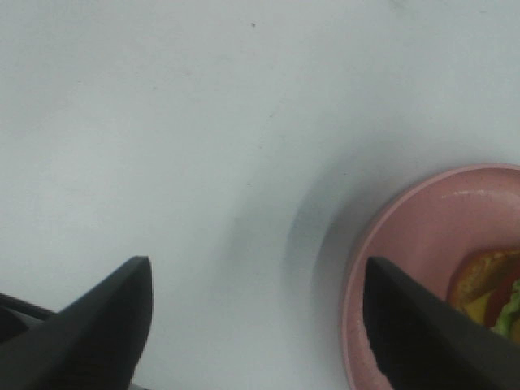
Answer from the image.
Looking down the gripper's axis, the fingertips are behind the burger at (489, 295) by 4 inches.
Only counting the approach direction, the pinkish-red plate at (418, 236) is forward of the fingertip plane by 5 inches.
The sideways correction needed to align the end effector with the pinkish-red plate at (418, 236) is 4 inches to the right.
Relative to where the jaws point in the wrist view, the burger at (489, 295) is 3 inches down.
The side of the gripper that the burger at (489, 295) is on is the right.
